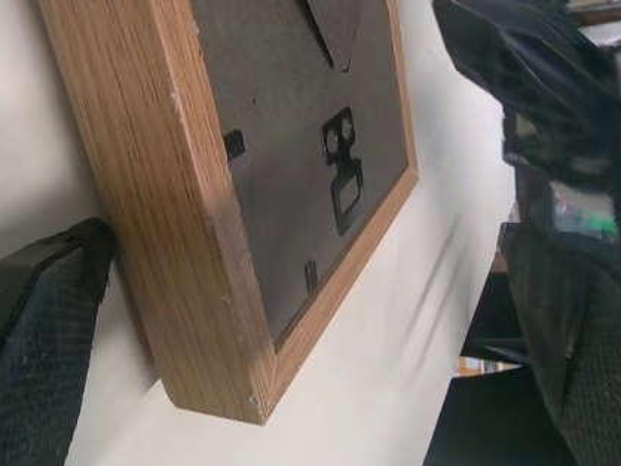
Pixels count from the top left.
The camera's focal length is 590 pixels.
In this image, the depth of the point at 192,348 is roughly 10.1 centimeters.
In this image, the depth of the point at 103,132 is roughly 8.8 centimeters.
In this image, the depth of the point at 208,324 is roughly 9.7 centimeters.
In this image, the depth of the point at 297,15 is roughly 11.6 centimeters.
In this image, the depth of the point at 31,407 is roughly 6.7 centimeters.
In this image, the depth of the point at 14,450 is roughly 6.2 centimeters.
